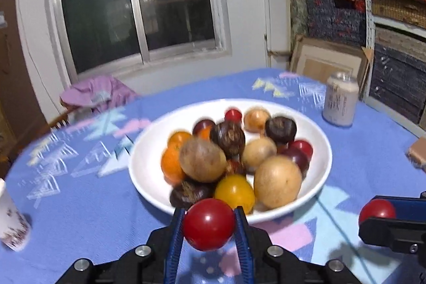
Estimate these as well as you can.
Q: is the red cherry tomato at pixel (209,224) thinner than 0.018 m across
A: nope
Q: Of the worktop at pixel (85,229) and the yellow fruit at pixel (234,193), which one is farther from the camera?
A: worktop
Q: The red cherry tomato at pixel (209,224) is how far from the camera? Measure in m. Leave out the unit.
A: 0.103
